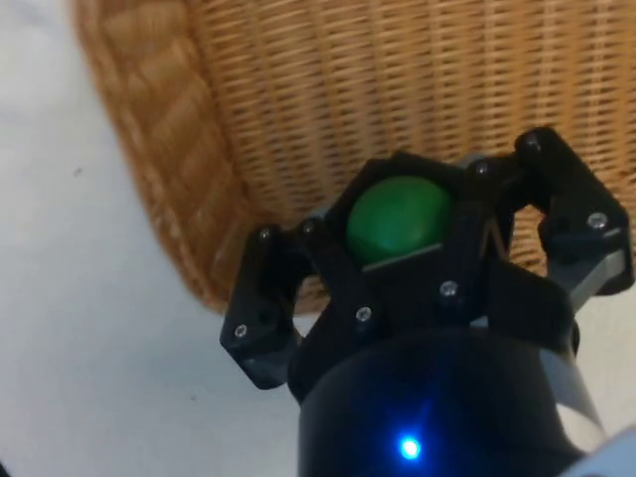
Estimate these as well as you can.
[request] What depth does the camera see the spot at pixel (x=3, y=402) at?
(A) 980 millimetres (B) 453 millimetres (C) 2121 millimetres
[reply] (B) 453 millimetres
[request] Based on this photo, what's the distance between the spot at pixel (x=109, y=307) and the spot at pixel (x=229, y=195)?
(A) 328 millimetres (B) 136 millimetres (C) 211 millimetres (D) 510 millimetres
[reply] (B) 136 millimetres
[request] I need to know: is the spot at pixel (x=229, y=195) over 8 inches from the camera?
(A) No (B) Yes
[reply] (B) Yes
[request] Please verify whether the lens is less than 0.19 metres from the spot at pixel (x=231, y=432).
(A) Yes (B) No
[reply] (B) No
